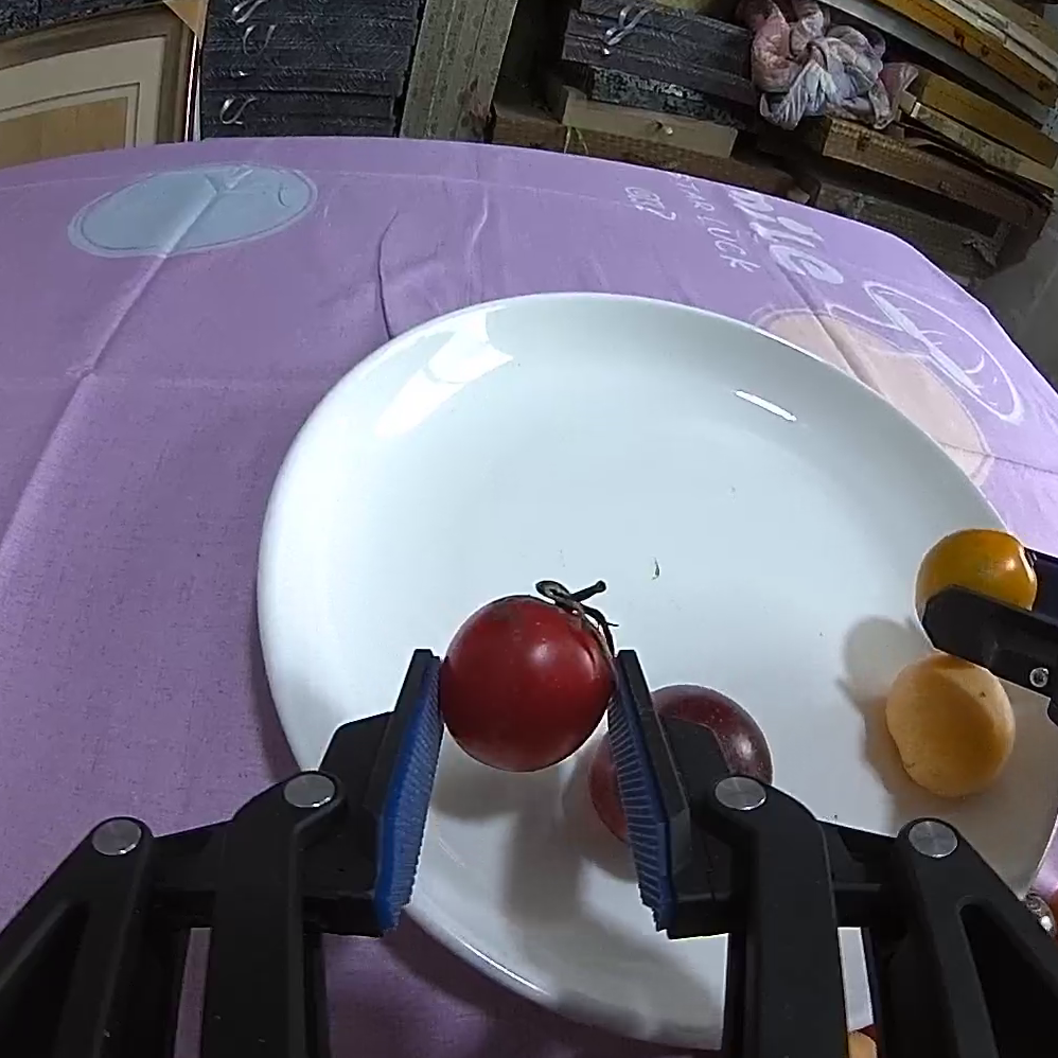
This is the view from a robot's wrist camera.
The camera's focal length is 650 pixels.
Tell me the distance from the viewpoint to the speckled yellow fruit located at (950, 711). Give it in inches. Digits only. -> 5.8
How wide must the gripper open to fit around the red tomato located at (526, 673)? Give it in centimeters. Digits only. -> 3.0
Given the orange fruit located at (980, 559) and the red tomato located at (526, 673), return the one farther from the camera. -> orange fruit
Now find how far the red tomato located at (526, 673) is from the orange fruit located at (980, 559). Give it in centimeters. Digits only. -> 13.3
